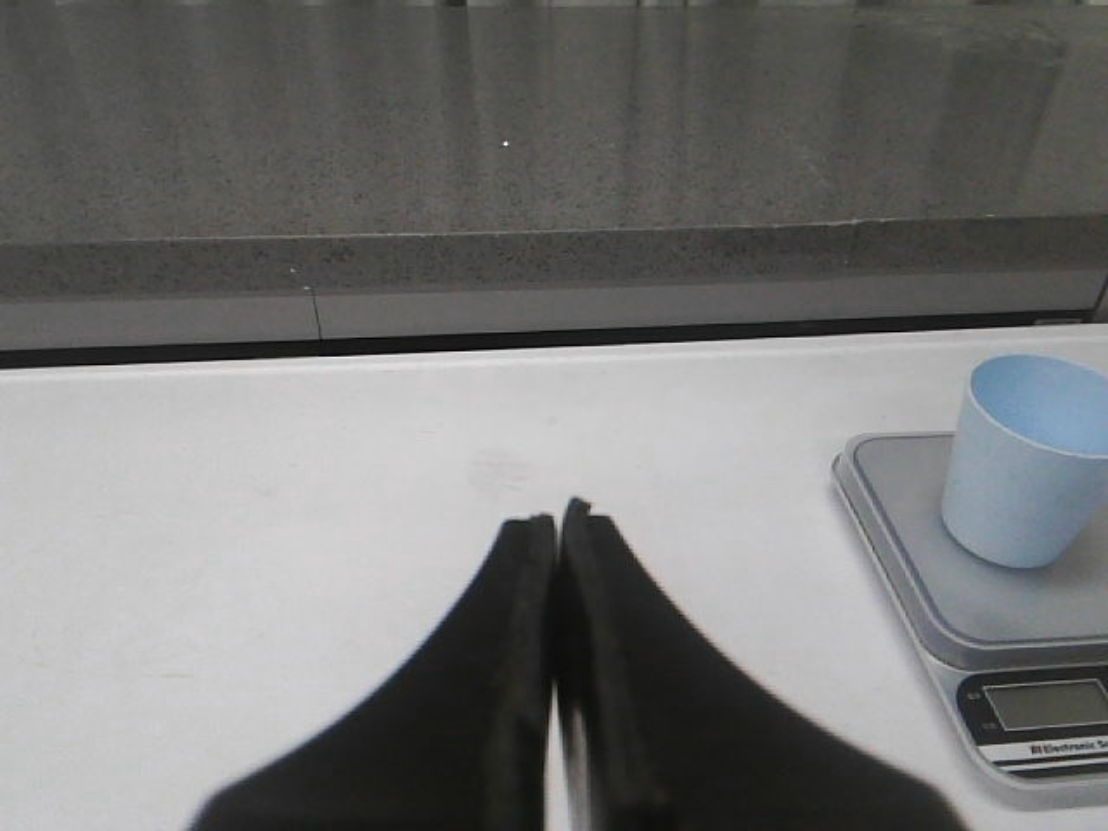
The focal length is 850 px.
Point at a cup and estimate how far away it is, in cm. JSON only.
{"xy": [1025, 489], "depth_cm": 37.6}
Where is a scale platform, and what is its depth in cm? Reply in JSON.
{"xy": [1010, 641], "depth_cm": 37.9}
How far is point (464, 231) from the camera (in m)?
0.560
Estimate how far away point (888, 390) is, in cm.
58.7
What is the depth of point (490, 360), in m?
0.607
